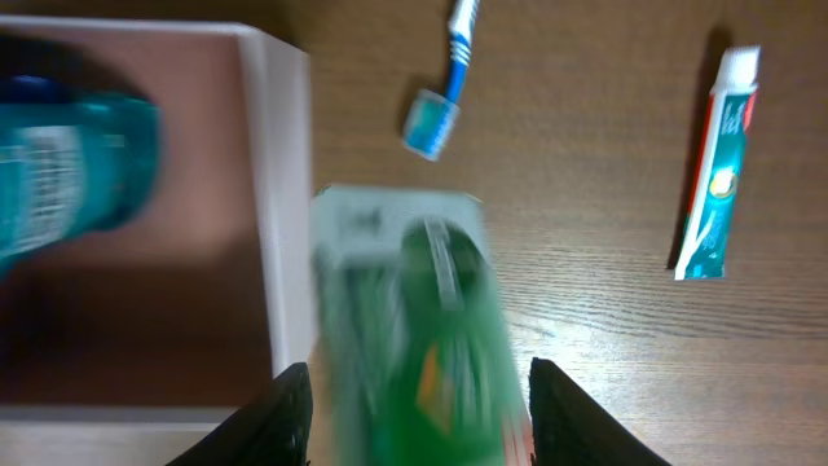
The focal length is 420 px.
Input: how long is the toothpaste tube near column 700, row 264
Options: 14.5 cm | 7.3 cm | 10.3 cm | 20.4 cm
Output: 14.5 cm
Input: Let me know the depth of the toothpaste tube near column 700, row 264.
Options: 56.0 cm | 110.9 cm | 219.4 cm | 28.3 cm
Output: 28.3 cm
